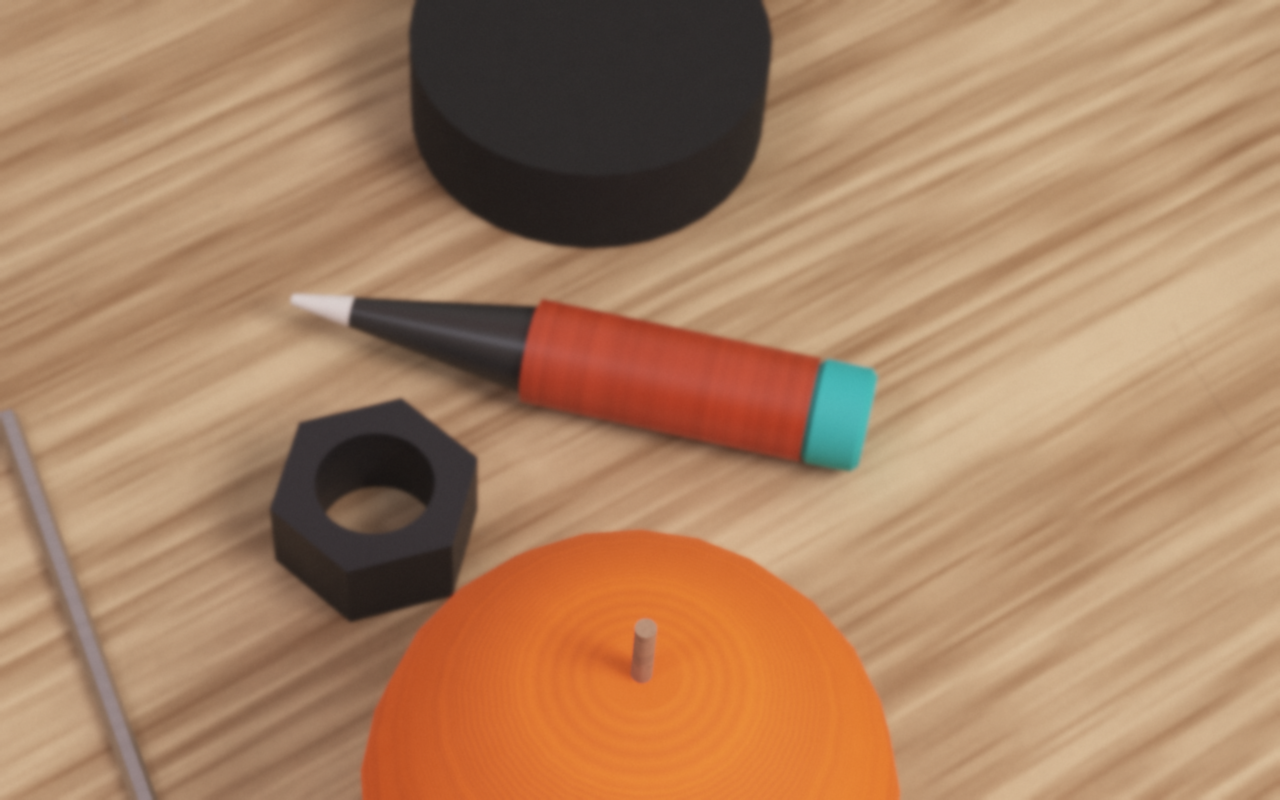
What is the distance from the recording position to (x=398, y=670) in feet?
1.14

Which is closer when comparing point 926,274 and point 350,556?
point 350,556

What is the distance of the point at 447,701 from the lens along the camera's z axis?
33.4 cm

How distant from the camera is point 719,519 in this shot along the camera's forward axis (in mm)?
414

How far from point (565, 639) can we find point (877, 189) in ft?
0.46

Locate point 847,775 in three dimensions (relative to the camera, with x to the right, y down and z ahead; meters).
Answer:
(0.024, 0.043, 0.334)

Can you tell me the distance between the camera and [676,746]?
0.33 m

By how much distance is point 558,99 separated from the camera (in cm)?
43.5

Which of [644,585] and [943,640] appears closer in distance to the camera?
[644,585]

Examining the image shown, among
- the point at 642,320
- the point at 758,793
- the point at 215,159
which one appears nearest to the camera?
the point at 758,793

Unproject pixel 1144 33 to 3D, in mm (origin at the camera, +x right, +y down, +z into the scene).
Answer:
(82, -60, 472)

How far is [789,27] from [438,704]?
0.563ft

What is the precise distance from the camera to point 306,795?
38.6 centimetres

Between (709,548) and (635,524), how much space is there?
63mm

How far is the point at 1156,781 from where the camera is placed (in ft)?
1.29

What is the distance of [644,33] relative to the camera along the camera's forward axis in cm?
44.3

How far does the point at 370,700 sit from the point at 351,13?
126 millimetres

